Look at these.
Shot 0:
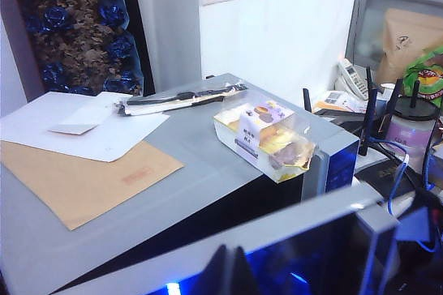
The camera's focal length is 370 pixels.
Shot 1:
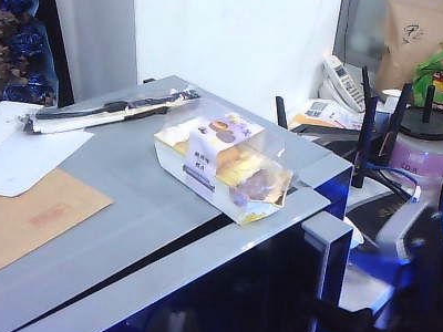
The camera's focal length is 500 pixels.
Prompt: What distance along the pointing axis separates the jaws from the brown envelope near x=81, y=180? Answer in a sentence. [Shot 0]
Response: Along the gripper's pointing direction, the brown envelope near x=81, y=180 lies ahead of the fingertips by 26.8 centimetres.

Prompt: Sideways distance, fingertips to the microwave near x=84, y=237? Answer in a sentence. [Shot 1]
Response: The side-to-side move that centers the gripper on the microwave near x=84, y=237 is 11.2 centimetres left.

